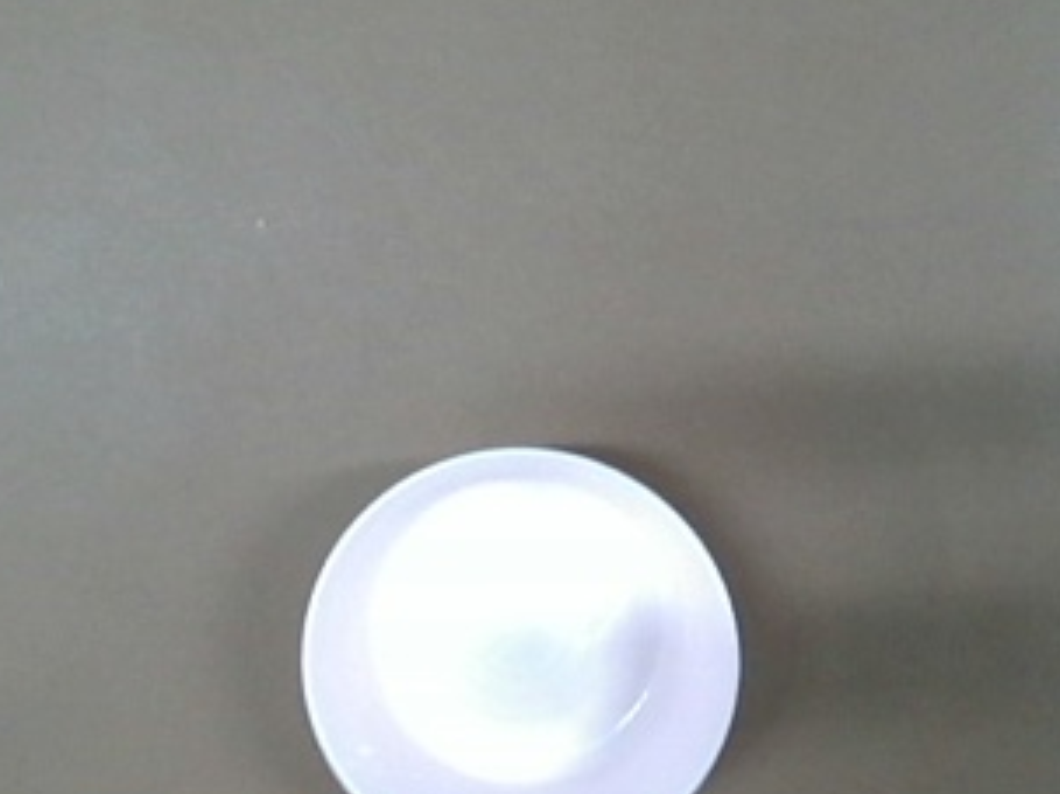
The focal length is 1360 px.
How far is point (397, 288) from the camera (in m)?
0.41
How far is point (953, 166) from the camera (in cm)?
39.6
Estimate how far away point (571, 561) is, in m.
0.41
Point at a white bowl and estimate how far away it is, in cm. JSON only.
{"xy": [523, 627], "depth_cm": 41.2}
